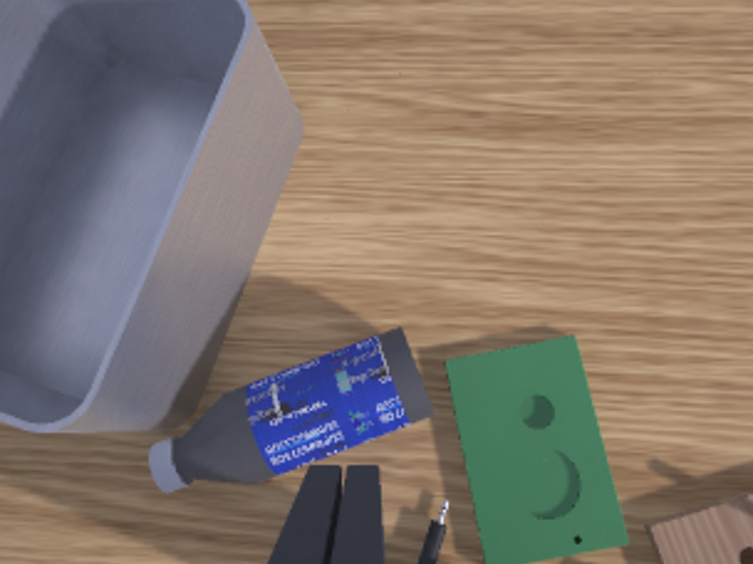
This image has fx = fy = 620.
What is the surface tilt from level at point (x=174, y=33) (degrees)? 90
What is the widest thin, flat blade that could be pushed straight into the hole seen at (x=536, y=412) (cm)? 2
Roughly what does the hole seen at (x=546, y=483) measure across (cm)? 4
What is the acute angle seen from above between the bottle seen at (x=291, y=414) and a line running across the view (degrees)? 20
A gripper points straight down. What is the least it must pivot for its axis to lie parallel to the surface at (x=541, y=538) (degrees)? 90
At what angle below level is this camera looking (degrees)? 75
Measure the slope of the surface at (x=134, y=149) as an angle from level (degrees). 0
